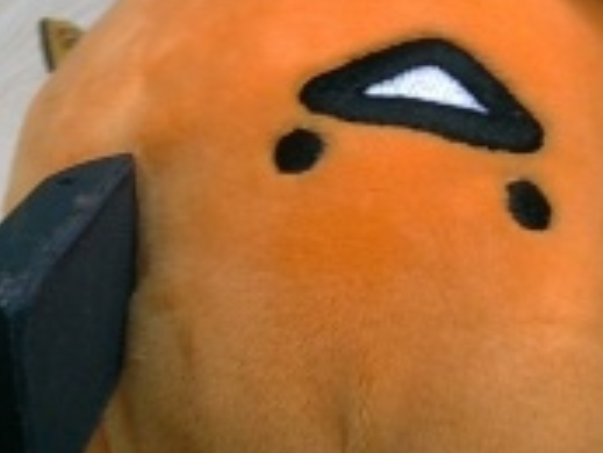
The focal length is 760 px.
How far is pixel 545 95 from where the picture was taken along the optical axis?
8.9cm

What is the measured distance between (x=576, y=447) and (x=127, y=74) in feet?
0.23

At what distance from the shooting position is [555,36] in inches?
4.04

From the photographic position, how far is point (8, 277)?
6.6cm

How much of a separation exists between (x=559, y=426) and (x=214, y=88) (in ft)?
0.18

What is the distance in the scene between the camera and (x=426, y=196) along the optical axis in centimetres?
8.3

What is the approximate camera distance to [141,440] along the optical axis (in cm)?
8.7

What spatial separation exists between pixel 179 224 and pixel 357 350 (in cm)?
2.6

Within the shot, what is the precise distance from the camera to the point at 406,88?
87 millimetres

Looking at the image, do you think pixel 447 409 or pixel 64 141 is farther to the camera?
pixel 64 141

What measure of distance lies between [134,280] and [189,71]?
2.6cm

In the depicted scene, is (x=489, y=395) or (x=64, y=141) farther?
(x=64, y=141)

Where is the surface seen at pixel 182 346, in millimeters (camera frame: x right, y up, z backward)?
(-13, -13, -84)

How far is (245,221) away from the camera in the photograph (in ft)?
0.28

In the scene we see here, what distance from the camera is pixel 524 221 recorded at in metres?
0.09

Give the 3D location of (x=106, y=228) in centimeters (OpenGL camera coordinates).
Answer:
(-2.1, 0.0, -8.1)
